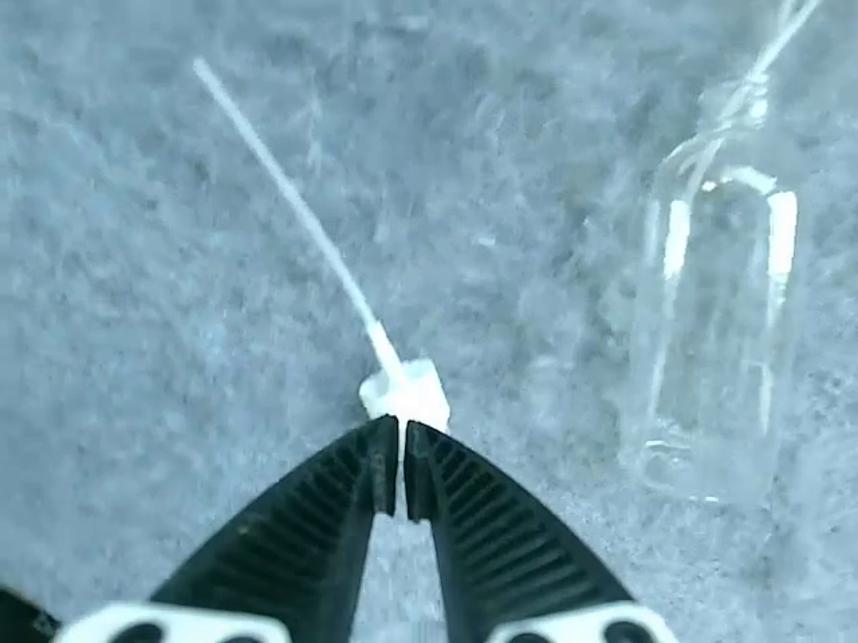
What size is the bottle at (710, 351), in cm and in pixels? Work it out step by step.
Physical size ≈ 13.0 cm
Endpoints: (695, 499), (740, 81)
Size in pixels = √((740 - 695)² + (499 - 81)²) = 420 px
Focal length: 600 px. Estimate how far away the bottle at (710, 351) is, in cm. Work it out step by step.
Distance = focal length × physical size / size in pixels = 600 × 13.0 / 420 = 18.6 cm
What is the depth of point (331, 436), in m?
0.19
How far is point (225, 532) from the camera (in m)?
0.09
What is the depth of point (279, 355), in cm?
18.1
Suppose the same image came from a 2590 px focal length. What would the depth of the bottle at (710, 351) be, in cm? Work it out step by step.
Distance = focal length × physical size / size in pixels = 2590 × 13.0 / 420 = 80.2 cm
